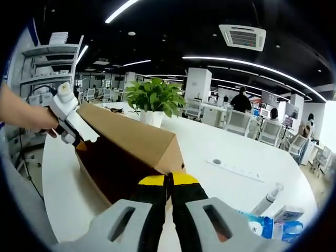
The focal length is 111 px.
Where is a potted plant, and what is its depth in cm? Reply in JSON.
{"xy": [155, 100], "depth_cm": 56.3}
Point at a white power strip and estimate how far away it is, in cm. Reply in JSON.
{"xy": [233, 169], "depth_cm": 38.0}
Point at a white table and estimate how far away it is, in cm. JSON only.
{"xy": [237, 188], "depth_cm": 27.5}
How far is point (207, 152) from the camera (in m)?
0.509
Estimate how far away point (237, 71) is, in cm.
391.6
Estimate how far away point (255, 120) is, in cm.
226.1
